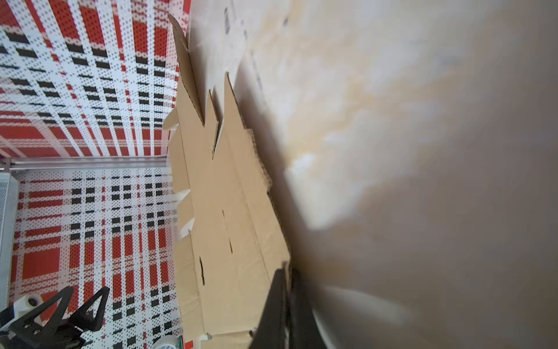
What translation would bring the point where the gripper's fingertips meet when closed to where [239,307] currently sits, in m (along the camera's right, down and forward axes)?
(-0.033, 0.052, 0.061)

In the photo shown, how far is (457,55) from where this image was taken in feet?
0.148

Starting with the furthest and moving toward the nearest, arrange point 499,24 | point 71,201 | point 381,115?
point 71,201 → point 381,115 → point 499,24

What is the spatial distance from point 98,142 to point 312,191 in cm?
82.5

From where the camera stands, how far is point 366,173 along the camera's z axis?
0.065 metres

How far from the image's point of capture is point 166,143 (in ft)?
2.456

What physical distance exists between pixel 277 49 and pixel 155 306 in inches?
34.94

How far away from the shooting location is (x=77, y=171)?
68.3 cm

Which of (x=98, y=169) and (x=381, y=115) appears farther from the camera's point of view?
(x=98, y=169)

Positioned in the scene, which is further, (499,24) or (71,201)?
(71,201)

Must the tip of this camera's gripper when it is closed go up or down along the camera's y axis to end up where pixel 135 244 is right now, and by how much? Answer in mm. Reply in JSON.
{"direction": "down", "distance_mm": 202}

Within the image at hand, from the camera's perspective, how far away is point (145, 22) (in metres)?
0.359

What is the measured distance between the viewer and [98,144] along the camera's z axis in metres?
0.644

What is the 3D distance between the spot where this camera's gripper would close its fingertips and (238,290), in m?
0.078

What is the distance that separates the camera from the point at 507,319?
4.0 centimetres

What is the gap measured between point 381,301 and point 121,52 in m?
0.559

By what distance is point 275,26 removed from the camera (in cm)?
10.5

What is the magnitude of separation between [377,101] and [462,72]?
0.020 m

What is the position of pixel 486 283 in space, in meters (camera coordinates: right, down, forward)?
(0.045, 0.023, 0.043)

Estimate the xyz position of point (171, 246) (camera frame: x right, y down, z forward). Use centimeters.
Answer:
(-43.4, 27.9, 76.2)

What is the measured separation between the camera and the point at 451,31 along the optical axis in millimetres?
46

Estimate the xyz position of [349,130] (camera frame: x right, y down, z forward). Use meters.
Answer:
(0.024, -0.013, 0.070)

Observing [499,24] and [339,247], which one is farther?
[339,247]

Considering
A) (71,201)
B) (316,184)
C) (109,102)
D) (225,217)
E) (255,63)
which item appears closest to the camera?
(316,184)

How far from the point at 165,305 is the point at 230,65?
845 mm

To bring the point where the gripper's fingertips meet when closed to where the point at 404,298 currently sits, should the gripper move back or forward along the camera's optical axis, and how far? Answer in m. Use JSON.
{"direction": "back", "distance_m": 0.037}

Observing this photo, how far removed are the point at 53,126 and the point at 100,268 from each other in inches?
16.94
